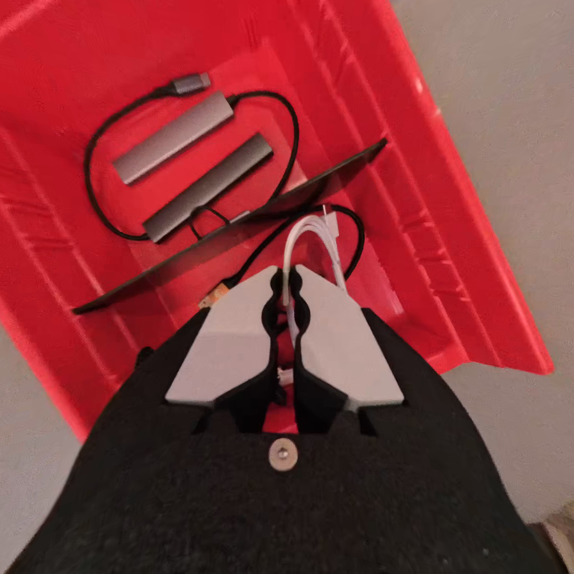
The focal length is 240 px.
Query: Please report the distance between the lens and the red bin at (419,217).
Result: 0.134 meters
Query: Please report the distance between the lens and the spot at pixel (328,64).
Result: 0.142 meters
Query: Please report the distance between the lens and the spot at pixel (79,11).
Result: 0.129 meters
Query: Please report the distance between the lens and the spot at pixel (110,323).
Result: 0.155 meters
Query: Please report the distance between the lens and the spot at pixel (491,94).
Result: 0.197 meters
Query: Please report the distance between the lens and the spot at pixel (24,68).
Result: 0.139 meters
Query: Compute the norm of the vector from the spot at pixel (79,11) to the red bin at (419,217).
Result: 0.214 meters
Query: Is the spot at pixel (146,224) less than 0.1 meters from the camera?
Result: no
